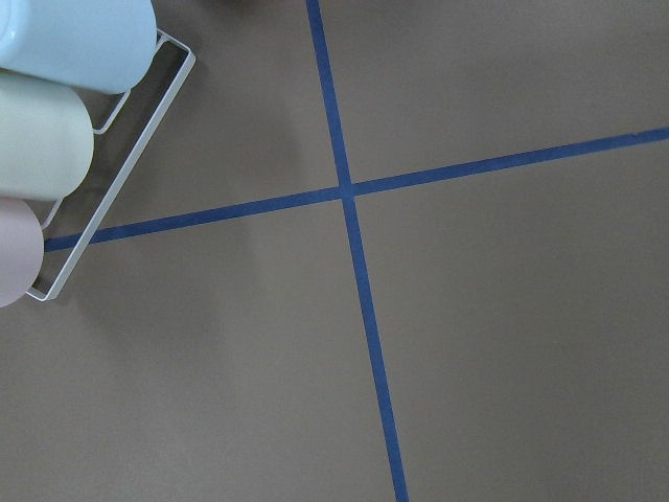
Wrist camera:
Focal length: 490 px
Question: Guess how far the spot at x=467, y=71 is from the lens. (Unit: centimeters) Answer in JSON.
Answer: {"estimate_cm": 38.8}

Question: Need depth of the spot at x=384, y=194 from the camera. (Unit: centimeters) Answer in JSON.
Answer: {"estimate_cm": 38.9}

Question: I'm wondering how far the spot at x=399, y=217 is from the spot at x=318, y=197. (Unit: centimeters) Answer in JSON.
Answer: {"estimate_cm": 6.7}

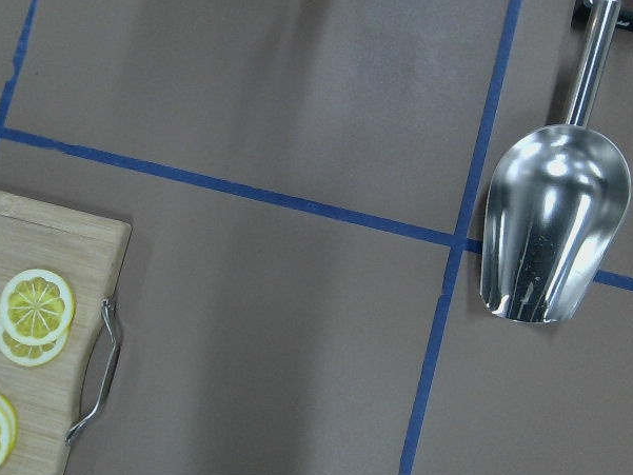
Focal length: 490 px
Question: Guess how far the spot at x=601, y=264 is from the lens. (Unit: centimeters) Answer in JSON.
Answer: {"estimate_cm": 37.8}

Question: Need depth of the spot at x=138, y=20 from the camera. (Unit: centimeters) Answer in JSON.
Answer: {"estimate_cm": 41.7}

Question: I'm wondering how far the spot at x=138, y=20 is from the spot at x=321, y=290. (Unit: centimeters) Answer in JSON.
Answer: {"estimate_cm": 27.7}

